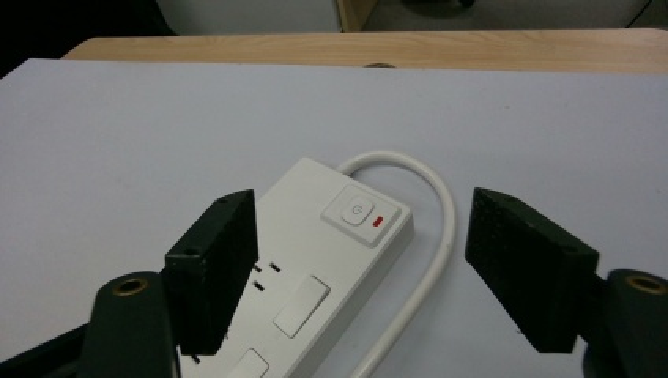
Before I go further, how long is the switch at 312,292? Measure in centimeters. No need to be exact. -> Probably 3 centimeters.
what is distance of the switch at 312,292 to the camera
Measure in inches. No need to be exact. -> About 7 inches from the camera.
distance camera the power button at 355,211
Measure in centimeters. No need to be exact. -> That's 19 centimeters.
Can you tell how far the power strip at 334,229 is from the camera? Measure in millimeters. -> The depth is 189 millimeters.
